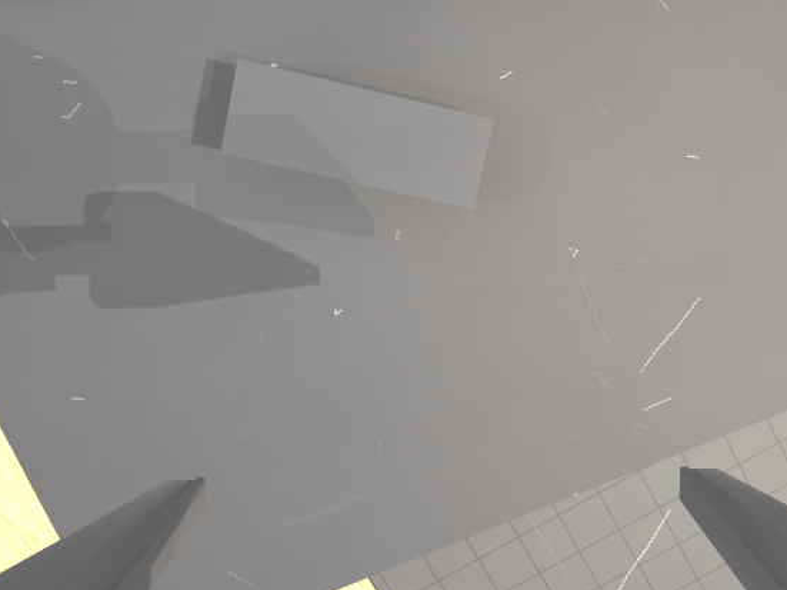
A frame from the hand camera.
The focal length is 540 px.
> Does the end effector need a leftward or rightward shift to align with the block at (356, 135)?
left
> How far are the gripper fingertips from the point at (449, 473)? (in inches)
around 6.4 in
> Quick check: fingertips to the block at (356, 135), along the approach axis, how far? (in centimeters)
around 10.8 cm
